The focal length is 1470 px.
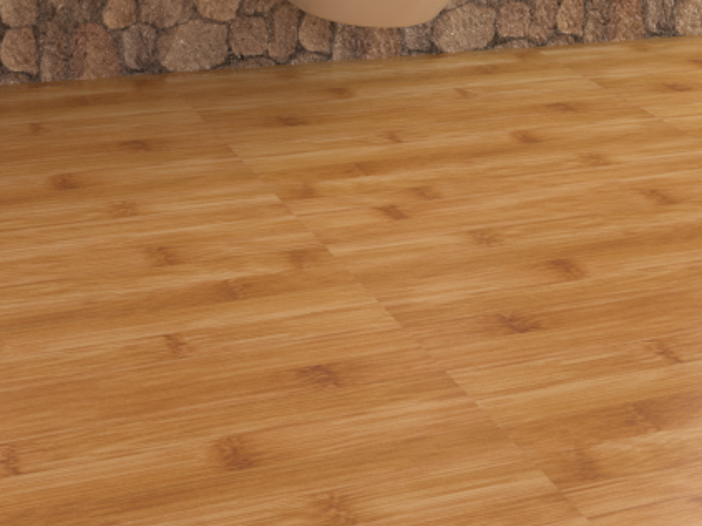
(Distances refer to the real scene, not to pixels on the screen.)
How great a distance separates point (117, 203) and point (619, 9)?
1410 mm

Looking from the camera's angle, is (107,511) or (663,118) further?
(663,118)

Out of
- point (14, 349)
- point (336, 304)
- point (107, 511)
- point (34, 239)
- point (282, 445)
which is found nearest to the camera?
point (107, 511)

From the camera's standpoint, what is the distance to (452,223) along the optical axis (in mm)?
2250

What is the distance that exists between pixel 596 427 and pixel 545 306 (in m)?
0.31

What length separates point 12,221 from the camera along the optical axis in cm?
216

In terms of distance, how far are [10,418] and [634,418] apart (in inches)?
28.2

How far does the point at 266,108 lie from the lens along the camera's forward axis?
2698 millimetres

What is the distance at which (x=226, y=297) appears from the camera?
1.97m

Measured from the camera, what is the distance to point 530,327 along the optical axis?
6.37 ft

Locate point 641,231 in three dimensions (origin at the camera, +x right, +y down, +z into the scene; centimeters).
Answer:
(44, -5, 226)

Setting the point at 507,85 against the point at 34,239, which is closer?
the point at 34,239

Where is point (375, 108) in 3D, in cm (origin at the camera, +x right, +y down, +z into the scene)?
(5, -29, 273)

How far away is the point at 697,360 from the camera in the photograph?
1.88 metres

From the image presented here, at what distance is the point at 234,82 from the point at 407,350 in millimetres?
1114

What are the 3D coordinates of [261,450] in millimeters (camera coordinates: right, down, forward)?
(-98, 204, 1632)

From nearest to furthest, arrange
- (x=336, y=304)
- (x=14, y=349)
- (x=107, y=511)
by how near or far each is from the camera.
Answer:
1. (x=107, y=511)
2. (x=14, y=349)
3. (x=336, y=304)

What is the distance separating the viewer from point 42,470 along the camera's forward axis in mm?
1572

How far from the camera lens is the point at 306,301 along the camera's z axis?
1976mm

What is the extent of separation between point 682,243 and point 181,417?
0.90 m

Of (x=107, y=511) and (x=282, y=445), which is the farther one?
(x=282, y=445)

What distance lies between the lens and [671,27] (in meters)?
3.26

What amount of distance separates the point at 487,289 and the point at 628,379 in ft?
0.92
